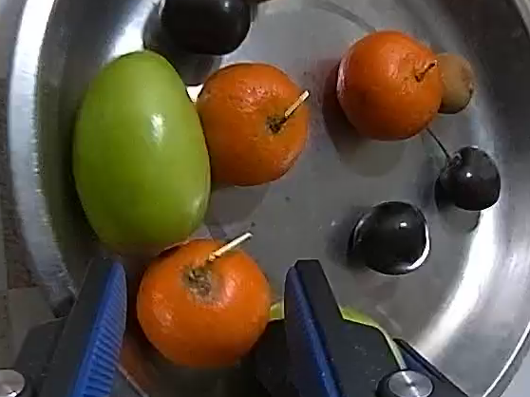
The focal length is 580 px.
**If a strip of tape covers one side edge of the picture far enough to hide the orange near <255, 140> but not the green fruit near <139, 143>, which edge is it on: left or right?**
right

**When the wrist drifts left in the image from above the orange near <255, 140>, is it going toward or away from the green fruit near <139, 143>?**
toward

